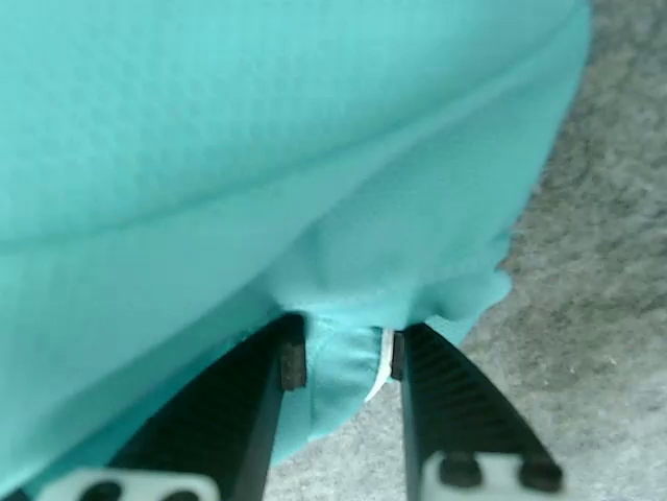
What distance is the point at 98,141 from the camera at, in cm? The point at 98,141 sits about 8.5 cm away.
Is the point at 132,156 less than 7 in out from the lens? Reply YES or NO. YES.
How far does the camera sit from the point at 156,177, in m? About 0.090 m from the camera.
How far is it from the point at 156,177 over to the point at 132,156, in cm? approx 0.6 cm
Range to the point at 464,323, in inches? Depth: 5.3 in.
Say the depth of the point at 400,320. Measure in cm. Approximately 12.8 cm.
